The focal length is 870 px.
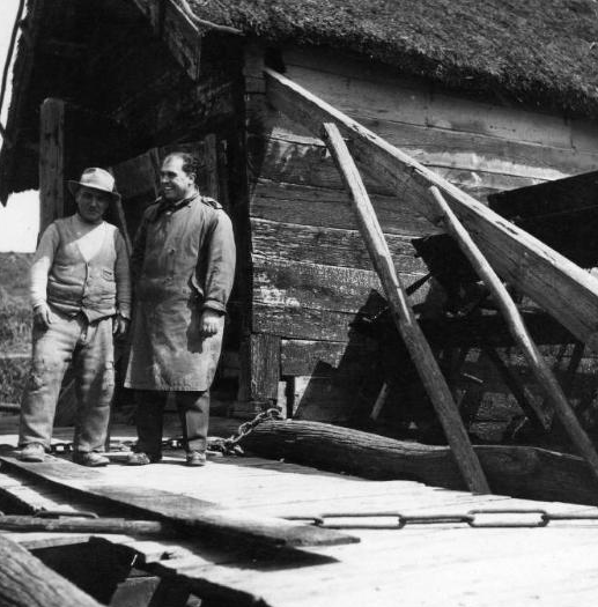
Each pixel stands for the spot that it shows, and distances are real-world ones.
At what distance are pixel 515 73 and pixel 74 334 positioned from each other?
436 cm

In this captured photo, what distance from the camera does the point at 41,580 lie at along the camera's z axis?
7.57ft

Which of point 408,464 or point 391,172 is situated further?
point 391,172

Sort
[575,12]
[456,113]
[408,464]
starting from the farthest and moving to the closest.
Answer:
[575,12] → [456,113] → [408,464]

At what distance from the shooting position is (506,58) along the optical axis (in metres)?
7.36

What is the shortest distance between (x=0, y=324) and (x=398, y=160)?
16506 mm

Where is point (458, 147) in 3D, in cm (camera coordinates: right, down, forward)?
(140, -137, 765)

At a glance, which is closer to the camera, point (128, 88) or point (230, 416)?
point (230, 416)

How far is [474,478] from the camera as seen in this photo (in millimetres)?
3960

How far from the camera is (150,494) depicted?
3.32 meters

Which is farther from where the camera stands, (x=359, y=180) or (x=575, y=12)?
(x=575, y=12)

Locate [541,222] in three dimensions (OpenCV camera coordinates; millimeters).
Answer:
(1821, -607, 6559)

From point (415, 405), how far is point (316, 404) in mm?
865

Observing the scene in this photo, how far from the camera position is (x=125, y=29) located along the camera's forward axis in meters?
8.44

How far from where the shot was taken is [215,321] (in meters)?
5.06

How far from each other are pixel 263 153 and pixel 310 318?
1339 millimetres

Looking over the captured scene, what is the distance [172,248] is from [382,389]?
8.23ft

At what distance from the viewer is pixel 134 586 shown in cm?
302

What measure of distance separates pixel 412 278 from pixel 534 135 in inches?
74.4

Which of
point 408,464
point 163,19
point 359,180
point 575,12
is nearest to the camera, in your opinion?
point 408,464

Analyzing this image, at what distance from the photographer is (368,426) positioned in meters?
6.87

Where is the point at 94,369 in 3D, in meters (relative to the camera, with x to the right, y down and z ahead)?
(-1.19, 0.38, 5.10)

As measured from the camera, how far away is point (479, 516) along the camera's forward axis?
3232 millimetres
